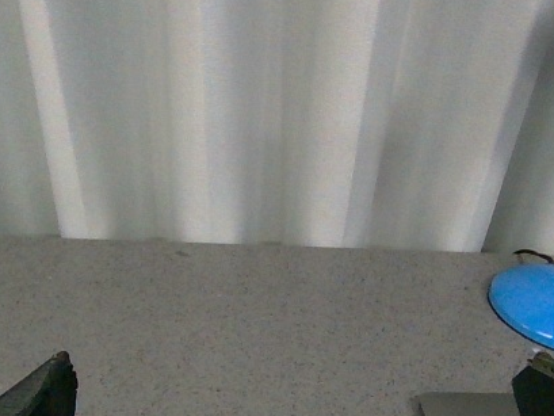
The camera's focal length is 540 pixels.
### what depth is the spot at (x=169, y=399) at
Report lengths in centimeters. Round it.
Roughly 41 centimeters.

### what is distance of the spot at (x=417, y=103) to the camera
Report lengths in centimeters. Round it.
About 59 centimeters.

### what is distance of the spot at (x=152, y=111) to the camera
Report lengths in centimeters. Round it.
It's roughly 58 centimeters from the lens.

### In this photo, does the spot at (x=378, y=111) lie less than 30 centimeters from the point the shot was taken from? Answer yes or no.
No.

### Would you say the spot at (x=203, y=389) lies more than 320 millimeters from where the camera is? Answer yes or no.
Yes.

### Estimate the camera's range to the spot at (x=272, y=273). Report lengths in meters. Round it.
It's about 0.59 meters away.

